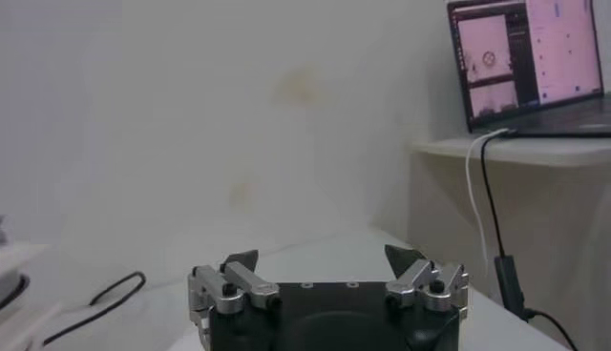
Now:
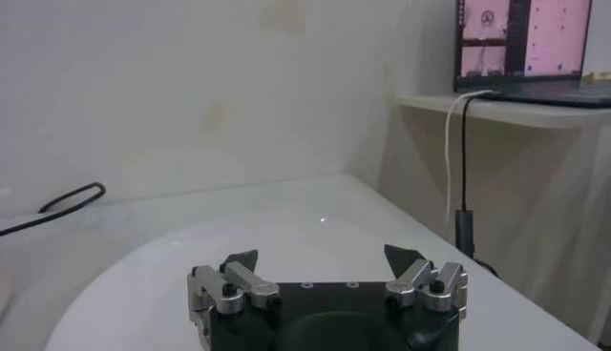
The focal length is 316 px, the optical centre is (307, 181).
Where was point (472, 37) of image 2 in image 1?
[477, 79]
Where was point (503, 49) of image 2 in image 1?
[511, 83]
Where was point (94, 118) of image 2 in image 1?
[133, 210]
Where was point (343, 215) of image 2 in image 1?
[376, 276]
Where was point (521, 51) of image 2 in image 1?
[531, 81]
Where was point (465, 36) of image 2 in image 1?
[470, 79]
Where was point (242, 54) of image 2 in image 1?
[258, 131]
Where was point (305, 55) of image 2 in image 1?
[317, 122]
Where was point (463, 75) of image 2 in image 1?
[476, 115]
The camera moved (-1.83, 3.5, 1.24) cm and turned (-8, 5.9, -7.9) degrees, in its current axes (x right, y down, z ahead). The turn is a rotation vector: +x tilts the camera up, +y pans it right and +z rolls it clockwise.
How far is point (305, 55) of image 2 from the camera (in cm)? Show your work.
Match in image 1: (317, 122)
Lens distortion: small
Corrected for the turn = (317, 122) rotated by (8, -5.9, 7.9) degrees = (296, 75)
Parallax in y = 75 - 55 = 20 px
Pixels from centre = 75 - 181 = -106 px
Depth = (focal length × move down - pixels from centre × move ahead) / parallax = (316 × 3.5 - (-106) × 1.24) / 20 = (1106 - (-131.44)) / 20 = 1237.44 / 20 = 61.9 cm
